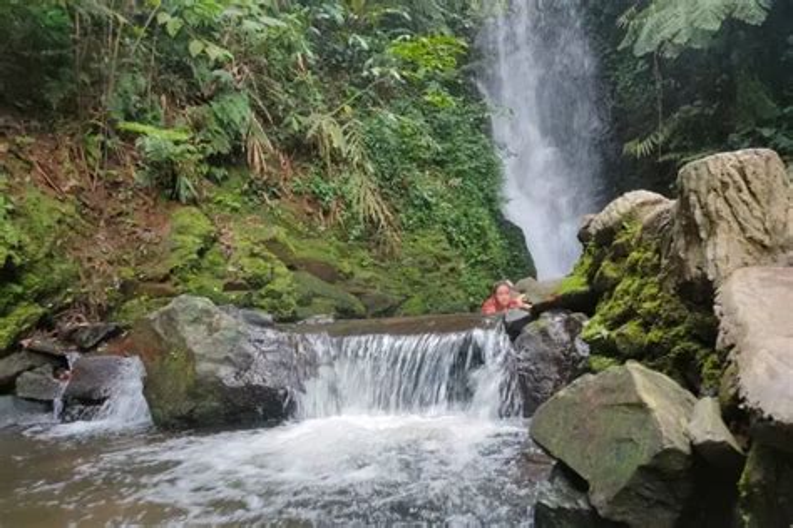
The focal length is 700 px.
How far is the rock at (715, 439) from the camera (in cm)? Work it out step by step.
Endpoints: (700, 398), (737, 473)
Physical size ≈ 32.7 cm
Size in the image = √((737 - 700)² + (473 - 398)²) = 84 px
Distance from the camera = focal length · physical size / size in the image = 700 · 32.7 / 84 = 272.5 cm
